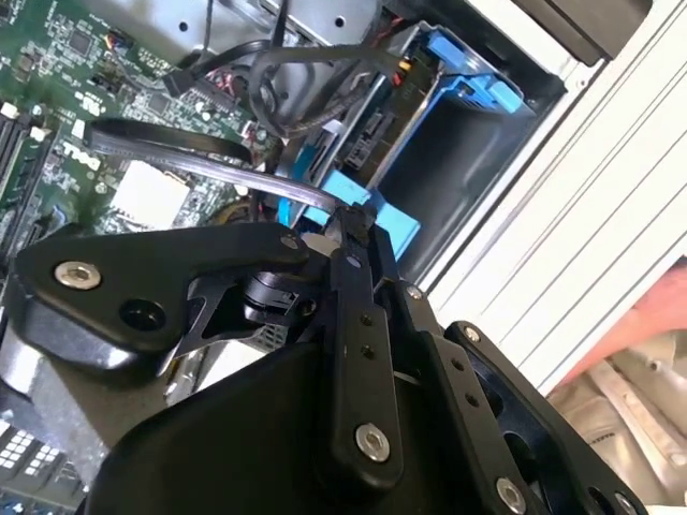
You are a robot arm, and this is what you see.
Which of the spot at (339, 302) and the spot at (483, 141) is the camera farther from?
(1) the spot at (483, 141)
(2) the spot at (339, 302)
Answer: (1) the spot at (483, 141)
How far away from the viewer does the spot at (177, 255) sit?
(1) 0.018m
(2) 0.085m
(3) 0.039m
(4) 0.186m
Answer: (2) 0.085m
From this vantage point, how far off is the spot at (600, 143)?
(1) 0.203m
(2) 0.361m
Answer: (2) 0.361m
